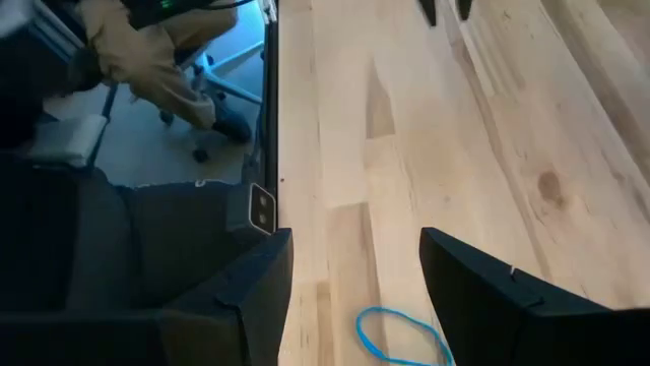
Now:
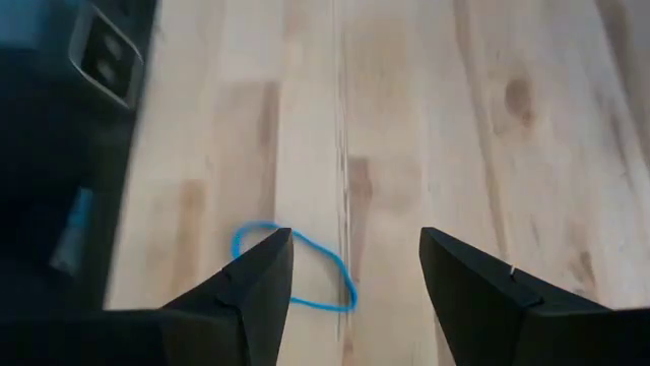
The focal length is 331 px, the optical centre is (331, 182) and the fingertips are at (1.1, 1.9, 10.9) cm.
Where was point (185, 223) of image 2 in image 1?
[320, 312]
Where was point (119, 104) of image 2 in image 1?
[267, 235]
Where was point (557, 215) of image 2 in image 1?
[604, 279]
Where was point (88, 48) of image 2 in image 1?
[252, 208]
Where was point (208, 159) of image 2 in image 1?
[329, 264]
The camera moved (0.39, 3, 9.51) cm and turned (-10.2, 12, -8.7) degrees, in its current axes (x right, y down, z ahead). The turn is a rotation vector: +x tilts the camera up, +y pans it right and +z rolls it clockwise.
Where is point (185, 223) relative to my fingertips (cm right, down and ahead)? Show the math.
Same point in image 1: (320, 312)
Lens distortion: small
Corrected for the turn = (320, 312) rotated by (10.2, -12, 8.7) degrees = (236, 243)
Shift in x = 236 - 185 = 51 px
Pixels from centre = 236 - 331 = -95 px
Depth = (focal length * move right - pixels from centre * move ahead) / shift = (331 * 0.39 - (-95) * 9.51) / 51 = (129.09 - (-903.45)) / 51 = 1032.54 / 51 = 20.2 cm
Right of the camera = (x - centre x) * depth / focal length = (185 - 331) * 20.2 / 331 = -8.9 cm
Down from the camera = (y - centre y) * depth / focal length = (223 - 182) * 20.2 / 331 = 2.5 cm
Offset = (right, down, depth) - fingertips = (-8.9, 2.5, 20.2) - (1.1, 1.9, 10.9) = (-10.0, 0.6, 9.3) cm
If I closed now, would that point be between the fingertips? no
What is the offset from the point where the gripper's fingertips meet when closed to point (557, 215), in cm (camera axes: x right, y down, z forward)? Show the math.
Same point in image 1: (604, 279)
Lens distortion: small
Corrected for the turn = (604, 279) rotated by (10.2, -12, 8.7) degrees = (486, 238)
Shift in x = 486 - 557 = -71 px
Pixels from centre = 486 - 331 = 155 px
Depth = (focal length * move right - pixels from centre * move ahead) / shift = (331 * 0.39 - 155 * 9.51) / (-71) = (129.09 - 1474.05) / (-71) = -1344.96 / (-71) = 18.9 cm
Right of the camera ≈ 13.1 cm
Down from the camera ≈ 1.9 cm
Offset = (right, down, depth) - fingertips = (13.1, 1.9, 18.9) - (1.1, 1.9, 10.9) = (12.0, 0.0, 8.0) cm
If I closed now, would that point be between the fingertips? no
